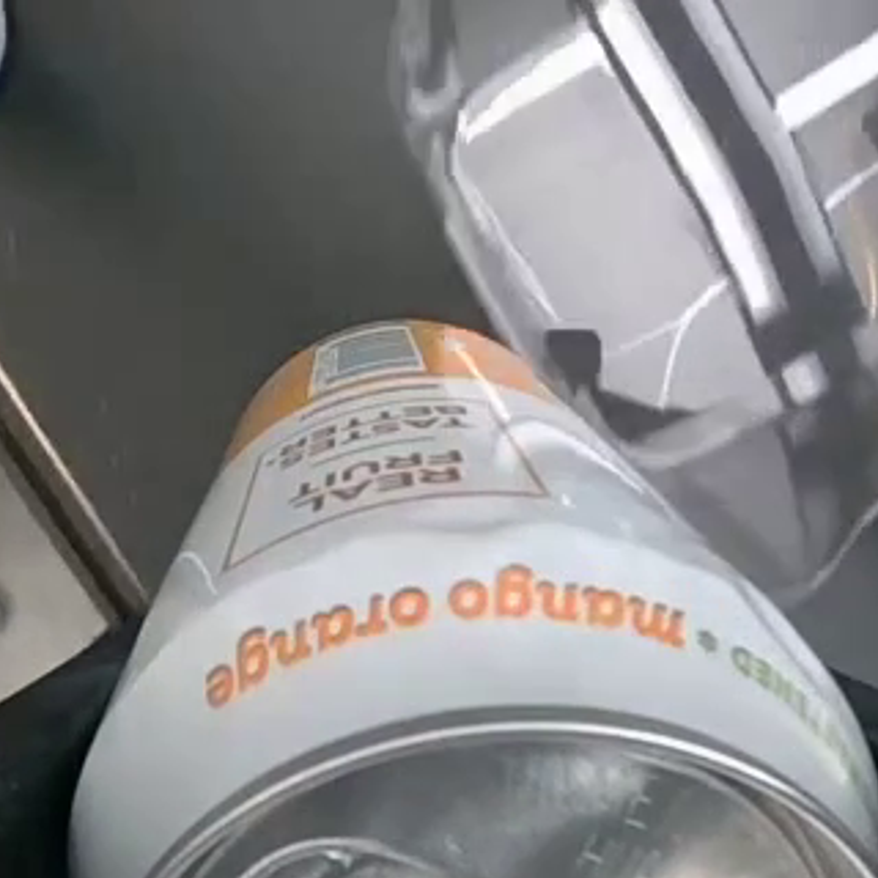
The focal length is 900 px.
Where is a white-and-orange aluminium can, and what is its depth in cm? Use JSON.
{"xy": [481, 717], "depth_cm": 5.8}
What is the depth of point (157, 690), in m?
0.070
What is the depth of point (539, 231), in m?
0.299
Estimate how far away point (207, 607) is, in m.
0.074
